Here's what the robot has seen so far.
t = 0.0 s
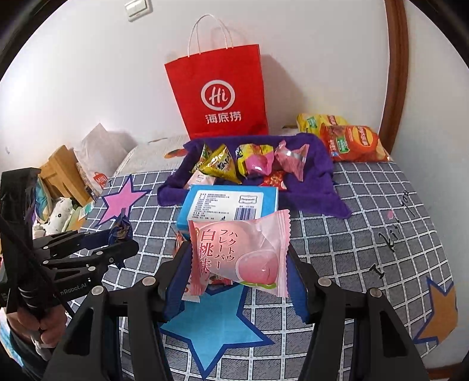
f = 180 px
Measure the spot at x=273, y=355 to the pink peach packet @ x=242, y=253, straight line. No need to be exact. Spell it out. one hundred eighty-eight millimetres
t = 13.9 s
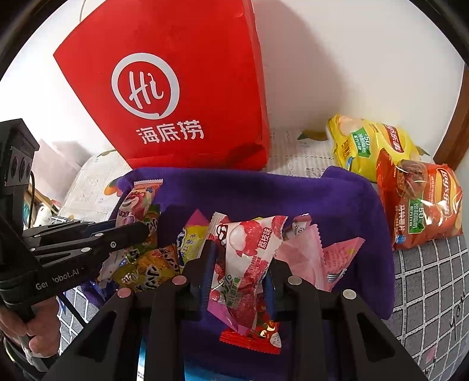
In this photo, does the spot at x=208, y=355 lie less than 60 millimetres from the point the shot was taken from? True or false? false
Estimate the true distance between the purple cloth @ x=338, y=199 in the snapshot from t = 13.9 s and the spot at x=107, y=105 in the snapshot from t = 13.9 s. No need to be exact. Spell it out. two hundred ninety-three millimetres
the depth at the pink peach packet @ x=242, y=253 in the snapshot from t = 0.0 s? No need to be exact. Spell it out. one hundred eight millimetres
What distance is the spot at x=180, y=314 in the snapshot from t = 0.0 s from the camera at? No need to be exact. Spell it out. two hundred nineteen millimetres
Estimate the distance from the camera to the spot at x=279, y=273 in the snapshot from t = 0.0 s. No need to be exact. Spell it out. ninety-eight millimetres
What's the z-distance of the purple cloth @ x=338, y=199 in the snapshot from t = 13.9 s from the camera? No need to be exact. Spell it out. one hundred eighty-one millimetres
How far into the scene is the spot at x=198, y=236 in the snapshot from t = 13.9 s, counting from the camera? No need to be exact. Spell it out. one hundred forty millimetres
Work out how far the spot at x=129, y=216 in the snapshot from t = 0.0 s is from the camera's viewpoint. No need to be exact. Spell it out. three hundred eighty-three millimetres
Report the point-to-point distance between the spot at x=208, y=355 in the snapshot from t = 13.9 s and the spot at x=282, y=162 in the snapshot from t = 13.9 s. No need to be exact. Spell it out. two hundred sixty-three millimetres
